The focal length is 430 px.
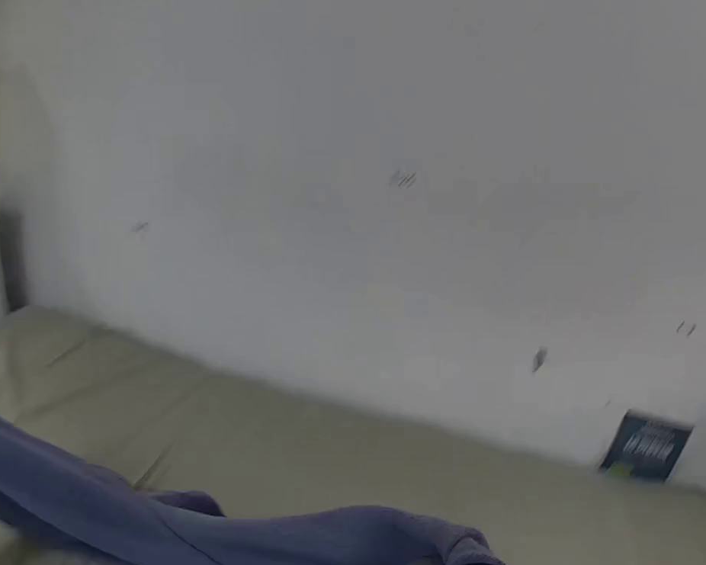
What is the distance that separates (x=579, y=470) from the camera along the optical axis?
0.712 metres

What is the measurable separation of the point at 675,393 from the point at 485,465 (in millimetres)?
435

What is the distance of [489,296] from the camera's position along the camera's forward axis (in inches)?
31.05

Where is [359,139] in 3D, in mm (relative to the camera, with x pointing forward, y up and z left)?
(813, 272, -4)

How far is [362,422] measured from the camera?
2.669ft

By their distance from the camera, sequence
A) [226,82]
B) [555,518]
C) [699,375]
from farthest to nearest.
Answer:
[226,82] → [699,375] → [555,518]

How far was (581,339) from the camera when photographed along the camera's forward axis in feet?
2.438

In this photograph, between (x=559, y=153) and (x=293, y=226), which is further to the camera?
(x=293, y=226)

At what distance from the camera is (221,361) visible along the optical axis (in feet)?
3.361

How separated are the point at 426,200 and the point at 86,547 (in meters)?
0.777

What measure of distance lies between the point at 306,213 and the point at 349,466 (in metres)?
0.493

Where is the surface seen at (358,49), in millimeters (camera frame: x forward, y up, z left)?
(774, 449, 10)

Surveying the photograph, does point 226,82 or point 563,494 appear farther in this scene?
point 226,82

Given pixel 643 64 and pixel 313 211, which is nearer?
pixel 643 64

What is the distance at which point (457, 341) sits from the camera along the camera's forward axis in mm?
827

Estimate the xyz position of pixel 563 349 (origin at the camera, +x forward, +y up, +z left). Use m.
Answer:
(0.759, -0.121, -0.403)

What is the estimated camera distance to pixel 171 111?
94.3cm

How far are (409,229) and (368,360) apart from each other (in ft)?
0.928

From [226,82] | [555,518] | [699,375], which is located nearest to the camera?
[555,518]

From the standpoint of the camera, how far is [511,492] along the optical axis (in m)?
0.638

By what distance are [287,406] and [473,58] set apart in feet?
2.425

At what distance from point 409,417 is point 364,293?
0.914ft

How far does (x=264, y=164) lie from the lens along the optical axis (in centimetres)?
88.8
